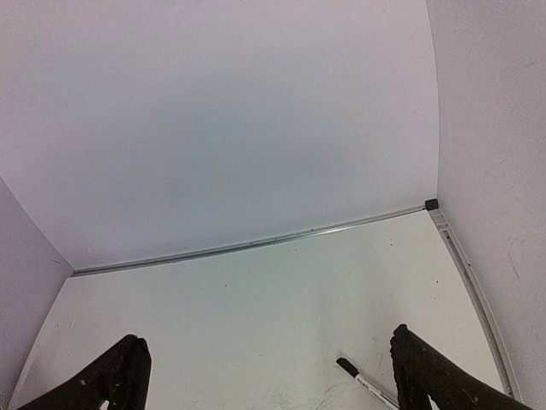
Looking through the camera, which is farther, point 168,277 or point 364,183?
point 168,277

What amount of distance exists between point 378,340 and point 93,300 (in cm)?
73.5

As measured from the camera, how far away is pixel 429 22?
0.394 m

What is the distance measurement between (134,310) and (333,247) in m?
0.491

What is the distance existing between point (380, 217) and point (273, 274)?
10.71 inches

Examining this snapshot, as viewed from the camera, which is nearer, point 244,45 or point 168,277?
point 244,45

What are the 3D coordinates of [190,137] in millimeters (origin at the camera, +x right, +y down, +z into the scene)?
(-164, -135, 566)

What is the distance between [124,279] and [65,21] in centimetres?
66.0

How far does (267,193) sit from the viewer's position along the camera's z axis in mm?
639

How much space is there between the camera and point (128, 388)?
0.079 metres

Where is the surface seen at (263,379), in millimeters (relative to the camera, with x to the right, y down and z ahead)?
(-14, 285, 426)

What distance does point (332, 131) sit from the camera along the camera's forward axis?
0.542 metres

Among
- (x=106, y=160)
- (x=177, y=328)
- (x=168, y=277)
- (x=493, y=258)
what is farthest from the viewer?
(x=168, y=277)

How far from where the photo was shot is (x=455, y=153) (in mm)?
470

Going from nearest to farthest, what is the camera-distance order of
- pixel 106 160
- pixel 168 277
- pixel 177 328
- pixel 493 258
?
pixel 493 258 → pixel 177 328 → pixel 106 160 → pixel 168 277

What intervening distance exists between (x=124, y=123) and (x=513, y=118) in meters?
0.669

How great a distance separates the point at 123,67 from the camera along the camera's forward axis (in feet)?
1.557

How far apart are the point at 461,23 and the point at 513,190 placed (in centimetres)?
24.3

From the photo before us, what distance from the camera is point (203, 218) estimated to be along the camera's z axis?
695mm

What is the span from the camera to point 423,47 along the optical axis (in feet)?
1.389

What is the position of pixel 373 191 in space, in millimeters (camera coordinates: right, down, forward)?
(218, -29, 618)

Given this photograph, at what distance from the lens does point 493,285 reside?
0.372 m

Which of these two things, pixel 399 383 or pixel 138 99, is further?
pixel 138 99
